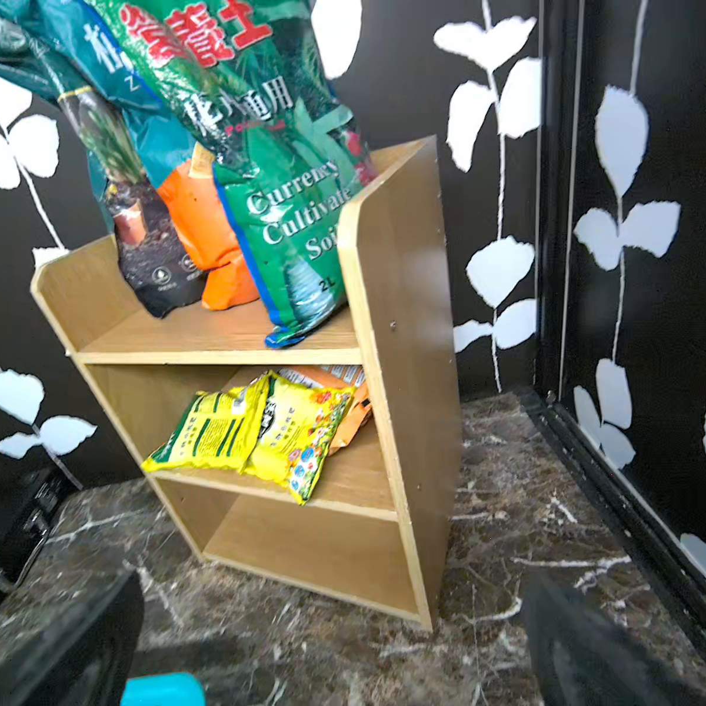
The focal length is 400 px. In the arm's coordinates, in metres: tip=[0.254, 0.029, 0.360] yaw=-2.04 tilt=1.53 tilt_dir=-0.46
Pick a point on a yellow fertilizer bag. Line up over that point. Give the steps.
Yellow fertilizer bag: at (213, 432)
Where the gripper would land: below the image
Offset right in the image ≈ -0.162 m
Offset up in the image ≈ 0.277 m
Image right, in the arm's axes = (cos(yaw), sin(yaw)) = (cos(-2.04), sin(-2.04)) = (-0.452, -0.892)
Image up, in the arm's axes = (-sin(yaw), cos(yaw)) = (0.892, -0.452)
Move = offset right · image right + offset up · image up = -0.162 · (-0.452, -0.892) + 0.277 · (0.892, -0.452) = (0.320, 0.019) m
New position = tip + move = (0.254, 0.029) + (0.320, 0.019) = (0.574, 0.048) m
Length of the move = √(0.320² + 0.019²) = 0.321 m
Lined up before moving (within 0.02 m)? 0.321 ≥ 0.02, so no
